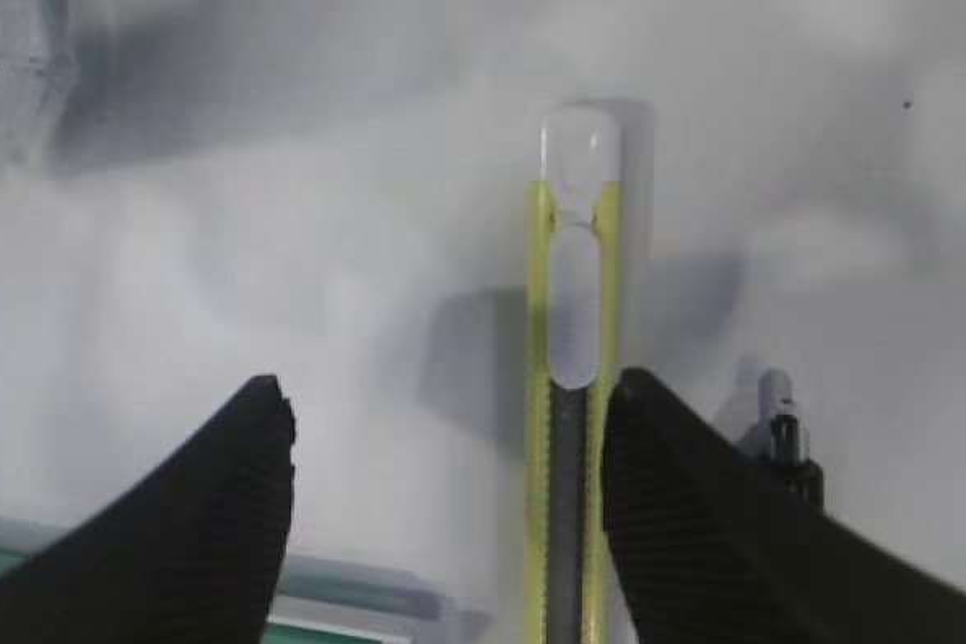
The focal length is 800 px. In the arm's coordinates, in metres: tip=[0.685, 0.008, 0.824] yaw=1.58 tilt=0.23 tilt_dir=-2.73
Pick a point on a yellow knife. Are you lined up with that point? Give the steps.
Yellow knife: at (576, 356)
Going straight down, the gripper lands at: (452, 328)
Offset right in the picture: about 0.022 m
Offset up in the picture: about 0.000 m
Picture right, in the arm's axes = (cos(yaw), sin(yaw)) = (cos(1.58), sin(1.58)) = (-0.009, 1.000)
Picture up, in the arm's axes = (-sin(yaw), cos(yaw)) = (-1.000, -0.009)
Move = offset right * picture right + offset up * picture up = 0.022 * (-0.009, 1.000) + 0.000 * (-1.000, -0.009) = (0.000, 0.022) m
Goal = tip + move = (0.685, 0.008) + (0.000, 0.022) = (0.685, 0.030) m
Length of the move = sqrt(0.000^2 + 0.022^2) = 0.022 m
Lined up (within 0.02 m)? 0.022 >= 0.02, so no
